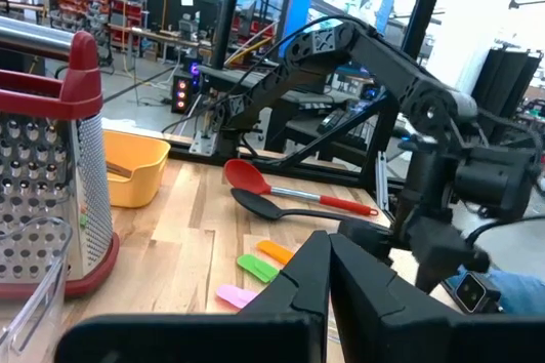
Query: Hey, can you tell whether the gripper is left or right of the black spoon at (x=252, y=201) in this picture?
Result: right
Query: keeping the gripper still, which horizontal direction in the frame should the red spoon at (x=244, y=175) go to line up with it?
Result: right
